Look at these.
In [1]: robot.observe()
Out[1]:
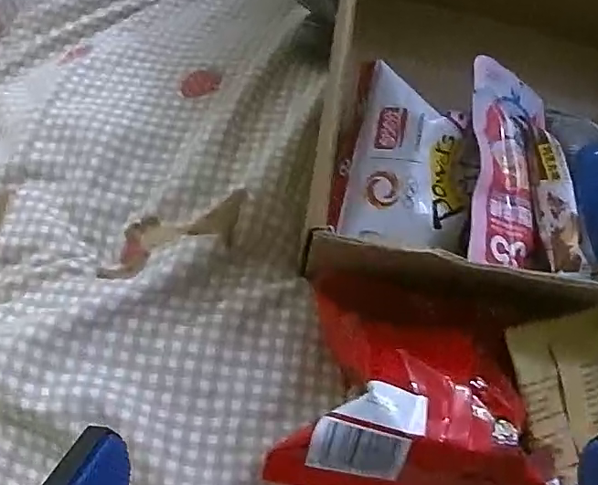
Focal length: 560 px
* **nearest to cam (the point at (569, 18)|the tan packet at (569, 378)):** The tan packet at (569, 378)
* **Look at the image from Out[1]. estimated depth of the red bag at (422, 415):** 173 millimeters
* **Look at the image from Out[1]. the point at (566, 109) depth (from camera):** 301 millimeters
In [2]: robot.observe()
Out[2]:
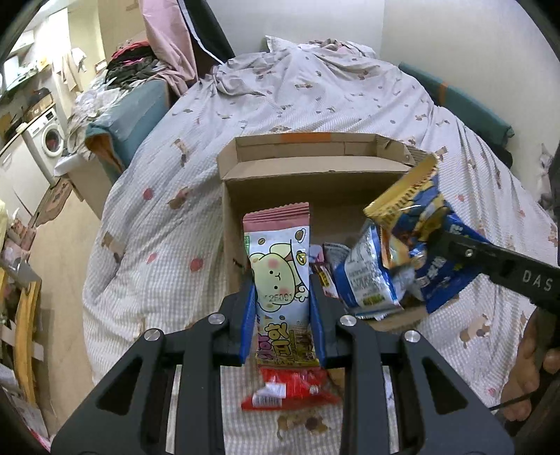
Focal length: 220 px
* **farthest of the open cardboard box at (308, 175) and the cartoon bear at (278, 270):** The open cardboard box
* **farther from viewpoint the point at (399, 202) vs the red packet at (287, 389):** The red packet at (287, 389)
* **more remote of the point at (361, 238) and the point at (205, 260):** The point at (205, 260)
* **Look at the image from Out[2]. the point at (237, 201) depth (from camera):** 274 millimeters
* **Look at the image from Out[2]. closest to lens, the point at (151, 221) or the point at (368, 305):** The point at (368, 305)
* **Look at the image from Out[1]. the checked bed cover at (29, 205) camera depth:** 264 millimeters
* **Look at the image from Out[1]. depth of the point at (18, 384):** 200 millimeters
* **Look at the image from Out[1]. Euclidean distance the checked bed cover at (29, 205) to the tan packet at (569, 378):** 267 millimeters
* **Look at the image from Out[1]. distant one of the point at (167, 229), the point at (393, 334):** The point at (167, 229)
